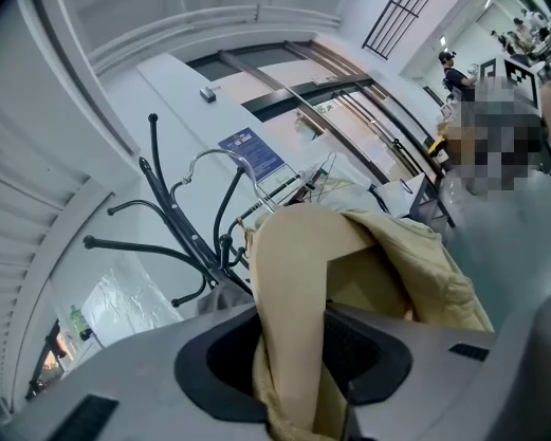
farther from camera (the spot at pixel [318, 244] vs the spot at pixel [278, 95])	The spot at pixel [278, 95].
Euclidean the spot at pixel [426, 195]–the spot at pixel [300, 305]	7 feet.
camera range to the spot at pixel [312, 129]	6 feet.
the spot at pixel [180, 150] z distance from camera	4 feet.
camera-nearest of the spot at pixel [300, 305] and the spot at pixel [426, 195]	The spot at pixel [300, 305].
